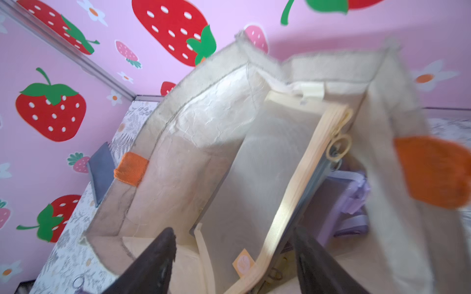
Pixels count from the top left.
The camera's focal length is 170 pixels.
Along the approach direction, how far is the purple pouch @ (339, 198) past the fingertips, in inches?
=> 3.5 inches.
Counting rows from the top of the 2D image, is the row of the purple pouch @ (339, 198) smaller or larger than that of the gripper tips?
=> Smaller.
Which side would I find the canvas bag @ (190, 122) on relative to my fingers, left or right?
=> Left.
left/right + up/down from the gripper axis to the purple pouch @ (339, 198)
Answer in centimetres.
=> 12.7 centimetres right, then 5.5 centimetres down.
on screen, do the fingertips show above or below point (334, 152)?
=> Below.
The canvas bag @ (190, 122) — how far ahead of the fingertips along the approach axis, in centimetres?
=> 18.3 centimetres.
